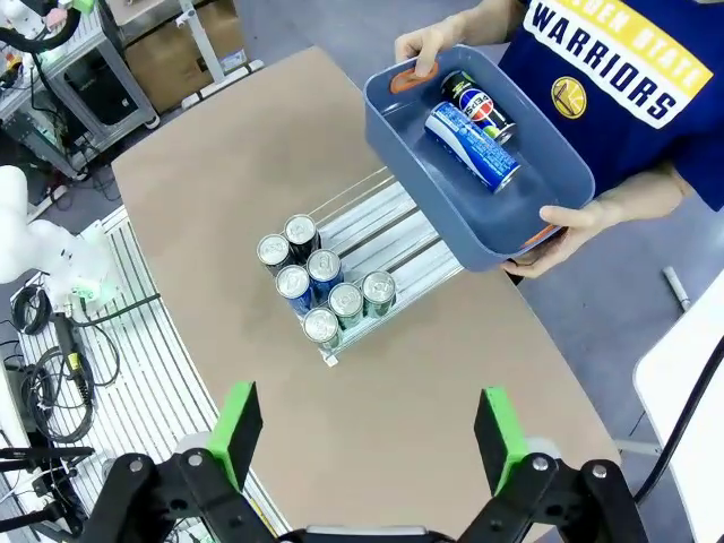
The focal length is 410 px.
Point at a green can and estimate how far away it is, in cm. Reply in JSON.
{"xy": [378, 285], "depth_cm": 60.6}
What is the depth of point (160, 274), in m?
0.767
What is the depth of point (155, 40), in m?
1.582
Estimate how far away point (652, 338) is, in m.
1.589
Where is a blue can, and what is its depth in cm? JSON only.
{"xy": [466, 141], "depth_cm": 48.4}
